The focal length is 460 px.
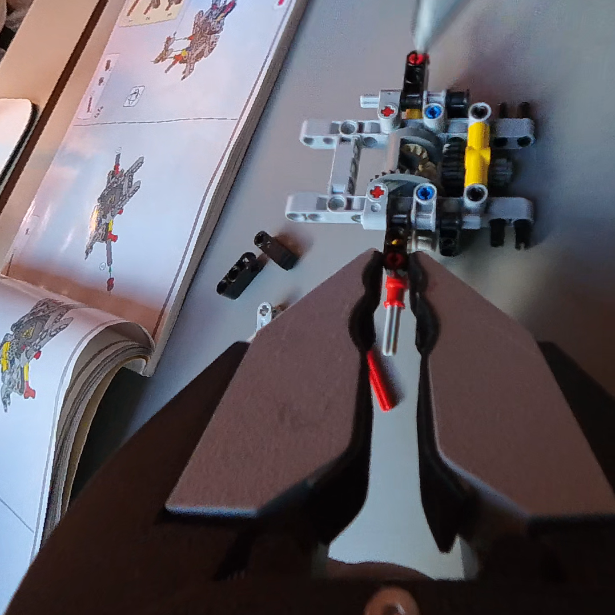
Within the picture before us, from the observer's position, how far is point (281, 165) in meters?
0.233

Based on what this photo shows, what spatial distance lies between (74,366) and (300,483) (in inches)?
6.79

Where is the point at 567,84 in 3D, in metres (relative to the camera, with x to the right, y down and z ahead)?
(0.095, -0.082, 0.150)

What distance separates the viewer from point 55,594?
0.063m

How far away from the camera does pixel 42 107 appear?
44.0 cm

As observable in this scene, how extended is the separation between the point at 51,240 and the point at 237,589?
1.067ft

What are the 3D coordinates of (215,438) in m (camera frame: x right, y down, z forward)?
(-0.013, 0.021, 0.080)

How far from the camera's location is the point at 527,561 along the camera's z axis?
0.178 ft

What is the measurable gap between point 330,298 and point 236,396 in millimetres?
34

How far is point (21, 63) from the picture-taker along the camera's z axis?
51.0 centimetres

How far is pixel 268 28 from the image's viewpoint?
26.4 cm

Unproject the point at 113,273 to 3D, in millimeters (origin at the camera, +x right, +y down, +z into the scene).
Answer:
(-101, -19, 281)

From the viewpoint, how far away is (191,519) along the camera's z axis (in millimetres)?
69

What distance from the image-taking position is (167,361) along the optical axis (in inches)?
9.35

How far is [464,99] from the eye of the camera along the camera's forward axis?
14.8 centimetres
